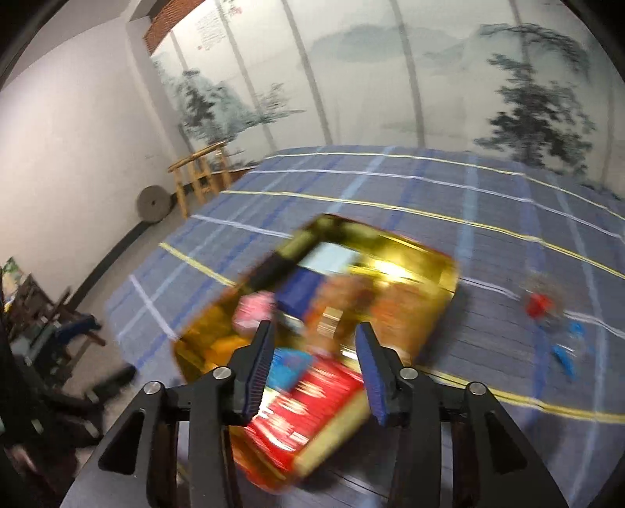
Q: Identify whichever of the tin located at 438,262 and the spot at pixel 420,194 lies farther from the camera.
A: spot at pixel 420,194
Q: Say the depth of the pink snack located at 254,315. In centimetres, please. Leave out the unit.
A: 21.2
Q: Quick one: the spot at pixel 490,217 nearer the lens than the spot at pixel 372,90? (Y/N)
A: Y
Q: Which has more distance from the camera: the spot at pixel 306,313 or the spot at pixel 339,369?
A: spot at pixel 306,313
